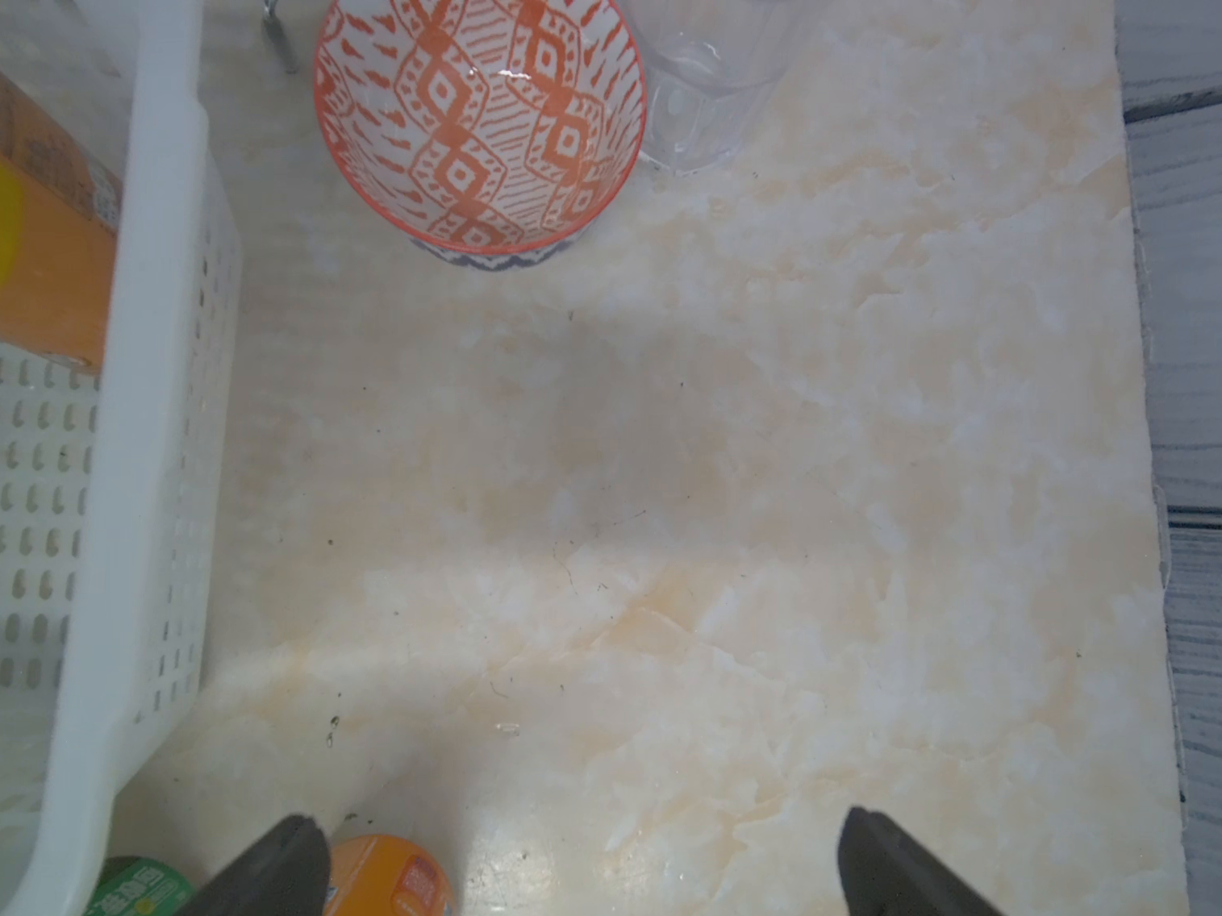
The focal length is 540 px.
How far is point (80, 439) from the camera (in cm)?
21.6
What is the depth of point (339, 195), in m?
0.238
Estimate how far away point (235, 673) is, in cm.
21.8
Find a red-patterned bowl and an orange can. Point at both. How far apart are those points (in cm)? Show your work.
Red-patterned bowl: at (481, 102), depth ~ 23.2 cm
Orange can: at (389, 909), depth ~ 17.8 cm
Difference across the image ~ 28.5 cm
Depth difference = 23.2 - 17.8 = 5.4 cm
Straight-line distance = sqrt(difference across the image**2 + depth difference**2) = sqrt(28.5**2 + 5.4**2) = 29.0 cm
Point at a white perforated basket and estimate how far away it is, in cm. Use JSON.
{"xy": [18, 546], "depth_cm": 21.1}
